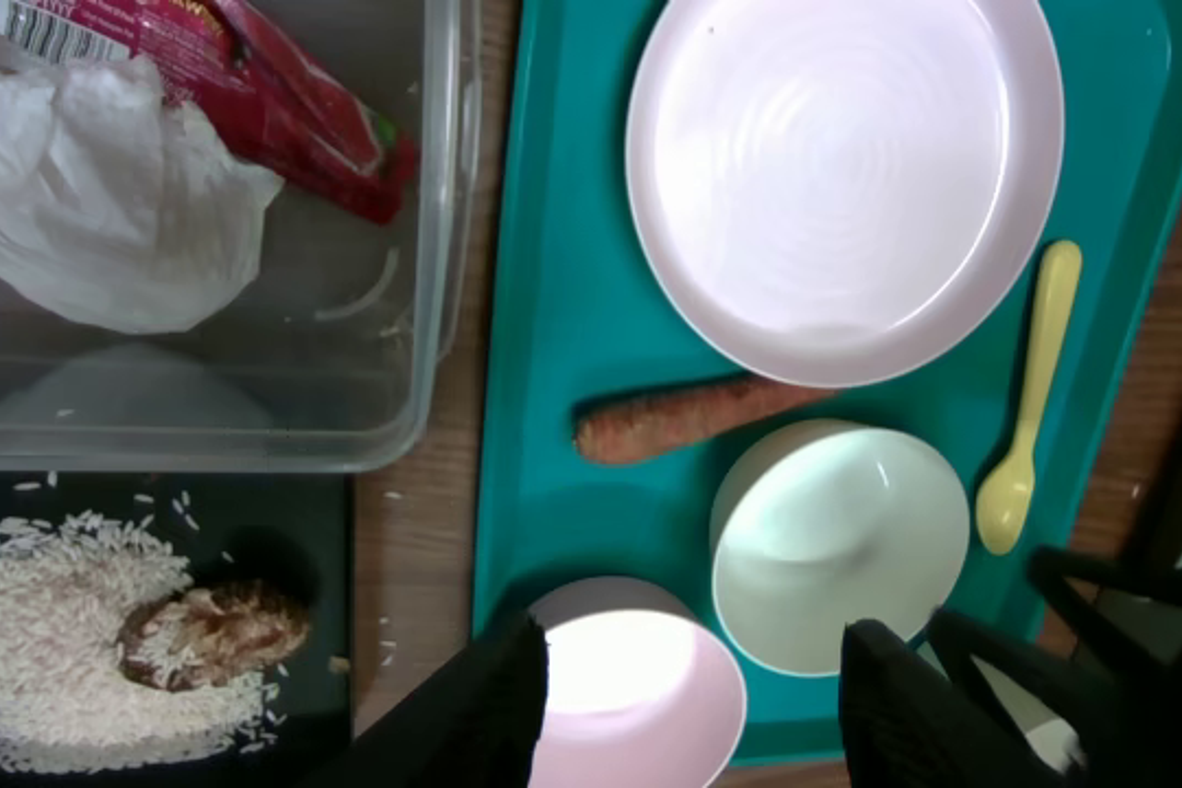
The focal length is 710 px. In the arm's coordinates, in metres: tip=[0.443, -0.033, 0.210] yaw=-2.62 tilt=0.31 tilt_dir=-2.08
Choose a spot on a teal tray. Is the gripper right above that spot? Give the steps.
Teal tray: pixel (594, 340)
Where the gripper would land: (557, 328)
Error right in the image ≈ 0.015 m
Error up in the image ≈ -0.006 m
Image right, in the arm's axes = (cos(yaw), sin(yaw)) = (cos(-2.62), sin(-2.62)) = (-0.867, -0.498)
Image up, in the arm's axes = (-sin(yaw), cos(yaw)) = (0.498, -0.867)
Move = error right * image right + error up * image up = 0.015 * (-0.867, -0.498) + (-0.006) * (0.498, -0.867) = (-0.016, -0.002) m
Goal = tip + move = (0.443, -0.033) + (-0.016, -0.002) = (0.427, -0.035) m
Distance to move = sqrt((-0.016)^2 + (-0.002)^2) = 0.016 m
Lined up (within 0.02 m)? 0.016 < 0.02, so yes
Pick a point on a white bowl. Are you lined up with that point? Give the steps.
White bowl: pixel (841, 515)
Where the gripper would land: (557, 328)
Error right in the image ≈ 0.128 m
Error up in the image ≈ -0.094 m
Image right, in the arm's axes = (cos(yaw), sin(yaw)) = (cos(-2.62), sin(-2.62)) = (-0.867, -0.498)
Image up, in the arm's axes = (-sin(yaw), cos(yaw)) = (0.498, -0.867)
Move = error right * image right + error up * image up = 0.128 * (-0.867, -0.498) + (-0.094) * (0.498, -0.867) = (-0.158, 0.018) m
Goal = tip + move = (0.443, -0.033) + (-0.158, 0.018) = (0.285, -0.015) m
Distance to move = sqrt((-0.158)^2 + 0.018^2) = 0.159 m
Lined up (within 0.02 m)? 0.159 >= 0.02, so no
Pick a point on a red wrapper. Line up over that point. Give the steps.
Red wrapper: pixel (292, 121)
Where the gripper would land: (557, 328)
Error right in the image ≈ -0.082 m
Error up in the image ≈ 0.076 m
Image right, in the arm's axes = (cos(yaw), sin(yaw)) = (cos(-2.62), sin(-2.62)) = (-0.867, -0.498)
Image up, in the arm's axes = (-sin(yaw), cos(yaw)) = (0.498, -0.867)
Move = error right * image right + error up * image up = -0.082 * (-0.867, -0.498) + 0.076 * (0.498, -0.867) = (0.109, -0.025) m
Goal = tip + move = (0.443, -0.033) + (0.109, -0.025) = (0.552, -0.058) m
Distance to move = sqrt(0.109^2 + (-0.025)^2) = 0.112 m
Lined up before the move (within 0.02 m)? 0.112 >= 0.02, so no
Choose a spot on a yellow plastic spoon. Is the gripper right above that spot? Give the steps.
Yellow plastic spoon: pixel (1003, 500)
Where the gripper would land: (557, 328)
Error right in the image ≈ 0.218 m
Error up in the image ≈ -0.098 m
Image right, in the arm's axes = (cos(yaw), sin(yaw)) = (cos(-2.62), sin(-2.62)) = (-0.867, -0.498)
Image up, in the arm's axes = (-sin(yaw), cos(yaw)) = (0.498, -0.867)
Move = error right * image right + error up * image up = 0.218 * (-0.867, -0.498) + (-0.098) * (0.498, -0.867) = (-0.238, -0.024) m
Goal = tip + move = (0.443, -0.033) + (-0.238, -0.024) = (0.205, -0.057) m
Distance to move = sqrt((-0.238)^2 + (-0.024)^2) = 0.239 m
Lined up (within 0.02 m)? 0.239 >= 0.02, so no
